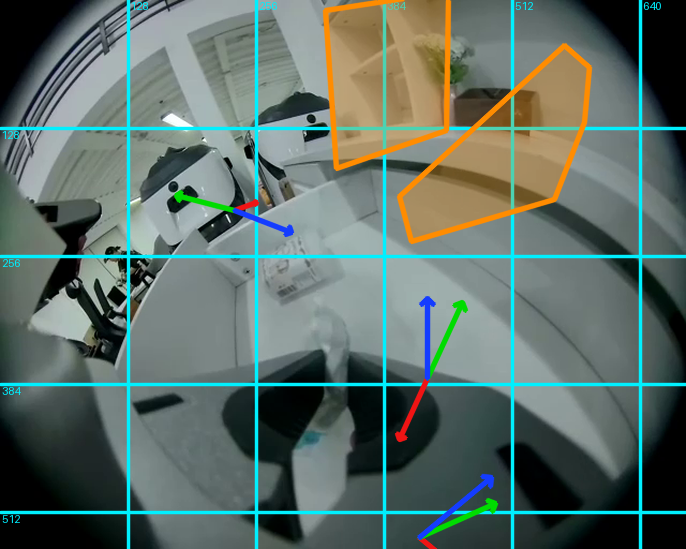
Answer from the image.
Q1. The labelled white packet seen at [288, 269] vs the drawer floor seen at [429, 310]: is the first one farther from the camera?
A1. yes

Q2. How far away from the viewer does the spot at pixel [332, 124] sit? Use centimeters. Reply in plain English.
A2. Seen from the camera, the spot at pixel [332, 124] lies at a depth of 73.9 centimeters.

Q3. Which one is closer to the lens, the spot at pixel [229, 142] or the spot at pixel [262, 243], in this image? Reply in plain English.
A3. Comparing the spot at pixel [229, 142] with the spot at pixel [262, 243], the nearer to the camera is the spot at pixel [262, 243].

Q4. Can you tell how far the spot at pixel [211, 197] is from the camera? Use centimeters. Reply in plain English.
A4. From the viewpoint of this photo, the spot at pixel [211, 197] is 66.1 centimeters away.

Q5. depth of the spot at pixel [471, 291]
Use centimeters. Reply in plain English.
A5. The spot at pixel [471, 291] lies at roughly 13.2 centimeters from the camera.

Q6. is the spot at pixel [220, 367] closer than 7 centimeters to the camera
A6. no

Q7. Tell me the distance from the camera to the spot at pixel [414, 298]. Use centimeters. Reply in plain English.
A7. Looking through the camera, the spot at pixel [414, 298] is about 14.9 centimeters away.

